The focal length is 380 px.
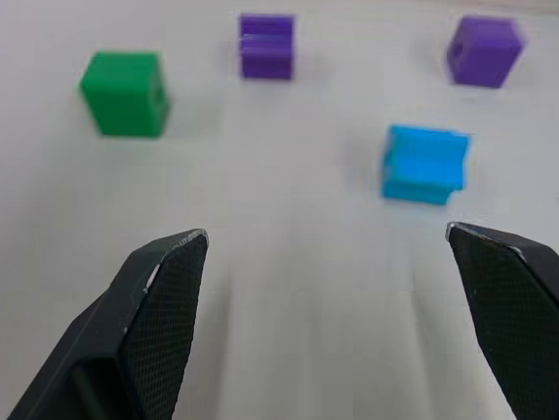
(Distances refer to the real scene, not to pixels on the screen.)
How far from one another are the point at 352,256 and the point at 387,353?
3.9 cm

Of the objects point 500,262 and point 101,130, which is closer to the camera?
point 500,262

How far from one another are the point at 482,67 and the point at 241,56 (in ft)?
0.441

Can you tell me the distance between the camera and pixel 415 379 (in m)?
0.124

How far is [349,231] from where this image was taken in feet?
0.521

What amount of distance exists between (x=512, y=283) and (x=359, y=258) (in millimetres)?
81

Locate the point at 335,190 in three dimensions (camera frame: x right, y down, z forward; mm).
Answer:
(25, -9, 172)

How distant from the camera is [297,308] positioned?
0.447ft

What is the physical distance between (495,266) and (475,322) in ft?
0.064

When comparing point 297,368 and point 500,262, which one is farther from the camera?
point 297,368

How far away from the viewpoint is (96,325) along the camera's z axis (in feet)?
0.201

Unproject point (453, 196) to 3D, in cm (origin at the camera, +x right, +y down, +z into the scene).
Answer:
(7.8, -0.6, 16.9)

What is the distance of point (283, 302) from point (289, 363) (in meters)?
0.021

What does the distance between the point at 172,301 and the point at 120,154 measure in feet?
0.399

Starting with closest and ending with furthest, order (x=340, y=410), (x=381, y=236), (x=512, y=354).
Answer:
(x=512, y=354)
(x=340, y=410)
(x=381, y=236)

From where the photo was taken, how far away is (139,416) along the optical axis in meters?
0.063

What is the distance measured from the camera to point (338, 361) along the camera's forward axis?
0.415ft

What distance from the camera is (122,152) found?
7.04 inches

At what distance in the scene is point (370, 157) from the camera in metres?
0.185

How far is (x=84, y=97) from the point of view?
0.547 feet

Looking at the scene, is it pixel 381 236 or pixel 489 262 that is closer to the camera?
pixel 489 262

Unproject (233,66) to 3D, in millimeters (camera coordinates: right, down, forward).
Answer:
(-27, -84, 225)

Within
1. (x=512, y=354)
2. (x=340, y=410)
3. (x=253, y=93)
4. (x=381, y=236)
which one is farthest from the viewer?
(x=253, y=93)
